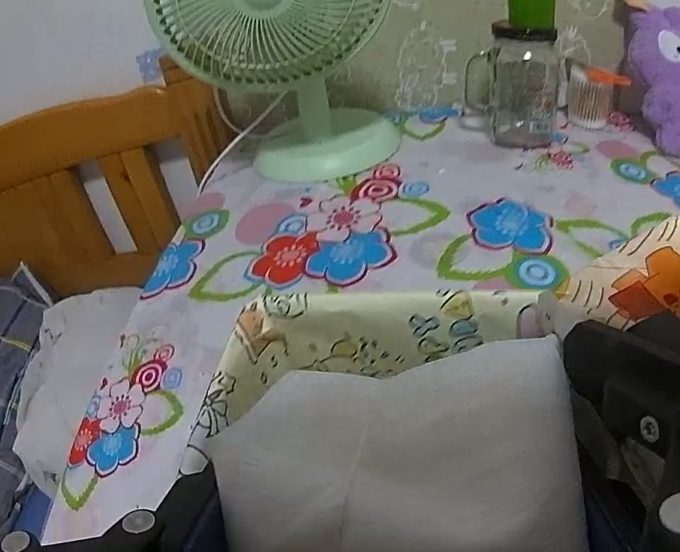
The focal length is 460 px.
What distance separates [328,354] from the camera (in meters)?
0.205

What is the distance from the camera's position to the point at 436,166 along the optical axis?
0.471 m

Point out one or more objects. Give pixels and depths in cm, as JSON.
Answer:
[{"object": "wooden headboard", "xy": [43, 190], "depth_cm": 68.3}, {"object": "pale yellow printed fabric bin", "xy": [335, 340], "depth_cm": 19.9}]

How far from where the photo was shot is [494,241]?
14.08 inches

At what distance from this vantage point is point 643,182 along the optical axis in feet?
1.313

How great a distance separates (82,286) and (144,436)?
0.678 meters

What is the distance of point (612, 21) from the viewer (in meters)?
0.478

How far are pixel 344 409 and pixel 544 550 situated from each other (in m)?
0.055

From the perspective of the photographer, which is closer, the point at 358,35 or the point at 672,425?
the point at 672,425

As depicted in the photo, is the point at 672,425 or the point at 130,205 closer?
the point at 672,425

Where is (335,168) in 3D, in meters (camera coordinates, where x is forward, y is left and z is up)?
(0.478, 0.006, 0.113)

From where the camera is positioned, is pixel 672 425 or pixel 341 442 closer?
pixel 672 425

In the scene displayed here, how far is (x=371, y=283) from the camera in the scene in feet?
1.127

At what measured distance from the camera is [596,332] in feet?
0.287

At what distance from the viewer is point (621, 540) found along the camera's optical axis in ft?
0.181

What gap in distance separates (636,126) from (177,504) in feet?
2.128

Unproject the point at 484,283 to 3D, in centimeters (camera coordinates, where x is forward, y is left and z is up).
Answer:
(32.3, -10.4, -0.5)

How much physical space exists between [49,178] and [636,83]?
0.903 m
